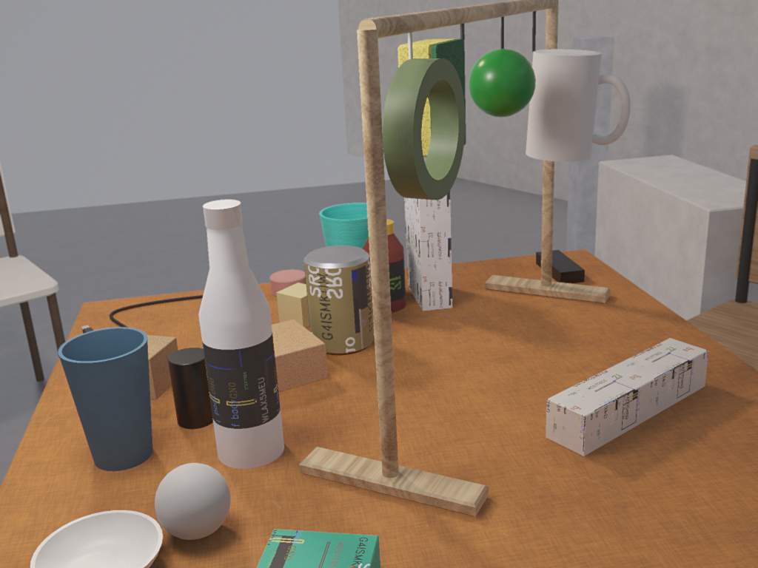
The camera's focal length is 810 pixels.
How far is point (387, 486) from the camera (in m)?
0.659
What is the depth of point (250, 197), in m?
5.259
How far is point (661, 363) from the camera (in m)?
0.774
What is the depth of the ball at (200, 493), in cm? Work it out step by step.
Actual span ≈ 5.5 cm
Endpoints: (165, 528), (220, 474)
Apparent span = √((220 - 165)² + (528 - 474)²) = 77 px
Distance from the camera = focal length × actual span / apparent span = 810 × 5.5 / 77 = 57.9 cm
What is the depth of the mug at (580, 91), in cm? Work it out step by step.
Actual span ≈ 11.7 cm
Endpoints: (575, 160), (584, 50)
Apparent span = √((584 - 575)² + (160 - 50)²) = 110 px
Distance from the camera = focal length × actual span / apparent span = 810 × 11.7 / 110 = 86.2 cm
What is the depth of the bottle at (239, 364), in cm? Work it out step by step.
Actual span ≈ 23.5 cm
Endpoints: (222, 200), (251, 467)
Apparent span = √((251 - 222)² + (467 - 200)²) = 269 px
Distance from the camera = focal length × actual span / apparent span = 810 × 23.5 / 269 = 70.8 cm
